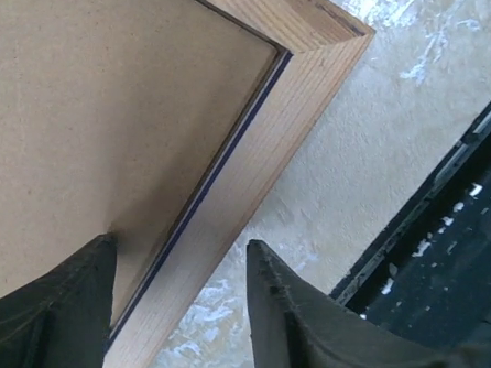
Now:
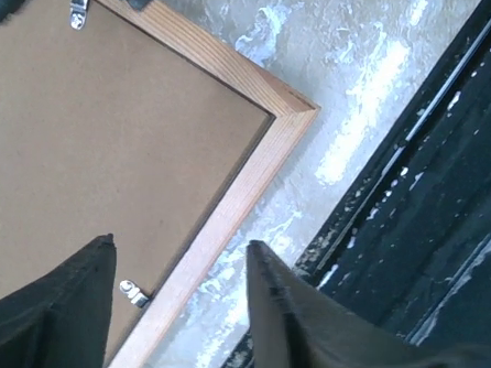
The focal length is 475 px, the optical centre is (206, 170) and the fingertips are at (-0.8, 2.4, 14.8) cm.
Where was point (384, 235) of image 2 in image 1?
[436, 275]
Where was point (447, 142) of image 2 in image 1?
out of view
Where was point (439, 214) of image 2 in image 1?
out of view
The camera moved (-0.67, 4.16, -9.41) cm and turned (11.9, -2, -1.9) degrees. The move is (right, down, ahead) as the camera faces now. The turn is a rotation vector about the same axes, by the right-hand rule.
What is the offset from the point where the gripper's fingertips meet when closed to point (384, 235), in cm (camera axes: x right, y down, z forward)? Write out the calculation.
Same point in image 1: (436, 275)
Lens distortion: small
Without the rotation = (436, 275) rotated by (-11.9, 2, 1.9) degrees = (469, 397)
Shift in y = 397 - 235 = 162 px
Pixels from centre = 397 - 170 = 227 px
Depth = (focal length · move down - pixels from centre · move ahead) / shift = (475 · 4.16 - 227 · (-9.41)) / 162 = (1976 - (-2136.07)) / 162 = 4112.07 / 162 = 25.4 cm
Right of the camera = (x - centre x) · depth / focal length = (384 - 206) · 25.4 / 475 = 9.5 cm
Down from the camera = (y - centre y) · depth / focal length = (235 - 170) · 25.4 / 475 = 3.5 cm
Offset = (right, down, depth) - fingertips = (9.5, 3.5, 25.4) - (-0.8, 2.4, 14.8) = (10.3, 1.1, 10.6) cm
Between the fingers? no
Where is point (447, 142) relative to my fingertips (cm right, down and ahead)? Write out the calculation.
Same point in image 1: out of view, so can't triangulate
Depth ≈ 24.1 cm
Right of the camera = (x - centre x) · depth / focal length = (447 - 206) · 24.1 / 475 = 12.2 cm
Down from the camera = (y - centre y) · depth / focal length = (142 - 170) · 24.1 / 475 = -1.4 cm
Offset = (right, down, depth) - fingertips = (12.2, -1.4, 24.1) - (-0.8, 2.4, 14.8) = (13.0, -3.8, 9.3) cm
Between the fingers? no
